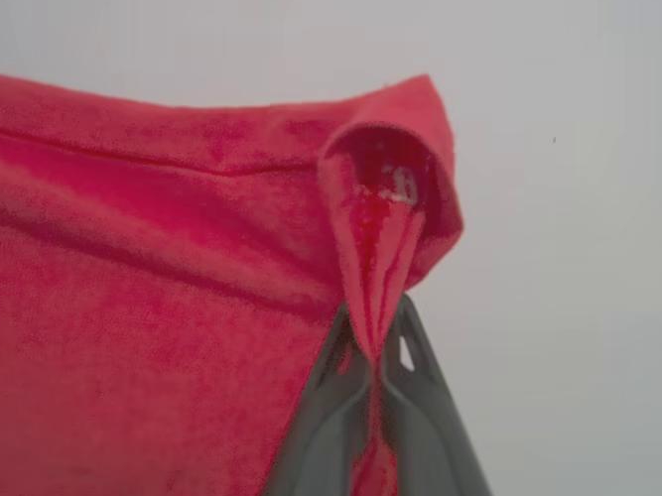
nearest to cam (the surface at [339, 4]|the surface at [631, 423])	the surface at [339, 4]
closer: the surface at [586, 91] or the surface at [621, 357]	the surface at [586, 91]
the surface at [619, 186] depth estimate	22.1 cm
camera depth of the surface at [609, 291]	23.9 cm
